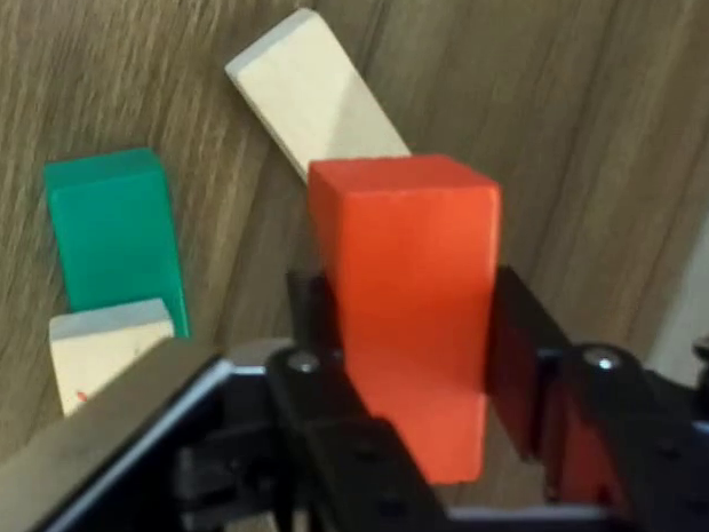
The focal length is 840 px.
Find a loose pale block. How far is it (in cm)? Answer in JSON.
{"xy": [316, 85], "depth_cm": 22.6}
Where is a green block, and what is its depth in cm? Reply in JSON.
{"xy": [116, 232], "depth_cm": 20.7}
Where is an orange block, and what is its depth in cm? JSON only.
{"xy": [419, 240], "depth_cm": 15.4}
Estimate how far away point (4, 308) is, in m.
0.235
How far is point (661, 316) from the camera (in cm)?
30.2
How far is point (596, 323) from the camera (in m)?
0.295
